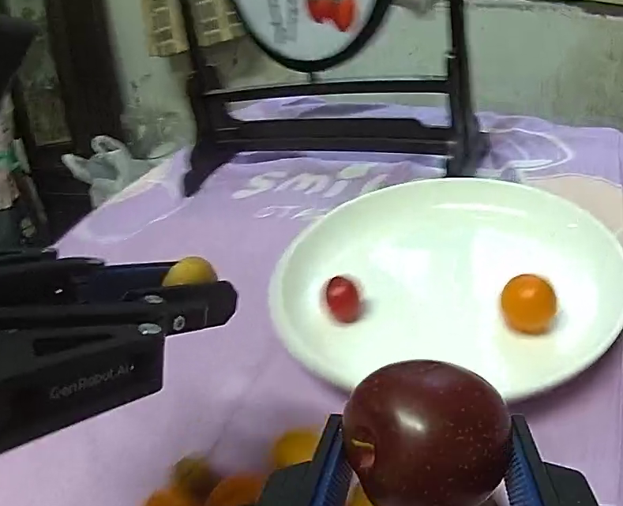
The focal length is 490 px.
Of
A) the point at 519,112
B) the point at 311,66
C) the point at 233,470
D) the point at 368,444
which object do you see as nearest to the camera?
the point at 368,444

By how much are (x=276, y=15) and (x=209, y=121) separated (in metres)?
0.177

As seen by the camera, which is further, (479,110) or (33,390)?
(479,110)

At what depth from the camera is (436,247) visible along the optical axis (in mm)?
397

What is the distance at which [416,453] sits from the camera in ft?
0.295

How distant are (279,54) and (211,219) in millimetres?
211

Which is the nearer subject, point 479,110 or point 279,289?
point 279,289

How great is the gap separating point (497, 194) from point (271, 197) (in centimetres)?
24.4

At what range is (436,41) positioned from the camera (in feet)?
3.394

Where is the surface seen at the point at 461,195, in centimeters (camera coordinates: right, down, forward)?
(13.3, -5.4, 42.2)

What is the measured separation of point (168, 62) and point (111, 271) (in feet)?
4.901

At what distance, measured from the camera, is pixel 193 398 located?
1.071 ft

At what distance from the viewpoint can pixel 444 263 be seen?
38.0 cm

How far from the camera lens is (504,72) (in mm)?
993

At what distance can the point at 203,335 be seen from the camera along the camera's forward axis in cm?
37.7

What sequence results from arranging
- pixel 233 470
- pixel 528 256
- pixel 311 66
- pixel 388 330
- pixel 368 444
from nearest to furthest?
pixel 368 444
pixel 233 470
pixel 388 330
pixel 528 256
pixel 311 66

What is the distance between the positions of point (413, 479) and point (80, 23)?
1.745 meters

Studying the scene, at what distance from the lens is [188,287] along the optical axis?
0.185 m

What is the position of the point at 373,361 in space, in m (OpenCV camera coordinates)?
(0.039, 0.070, 0.308)

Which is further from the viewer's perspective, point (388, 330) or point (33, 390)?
point (388, 330)

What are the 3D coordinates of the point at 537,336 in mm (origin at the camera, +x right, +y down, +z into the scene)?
(147, 54, 291)

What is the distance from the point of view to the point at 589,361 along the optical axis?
9.04 inches

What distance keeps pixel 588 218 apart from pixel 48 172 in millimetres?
1954
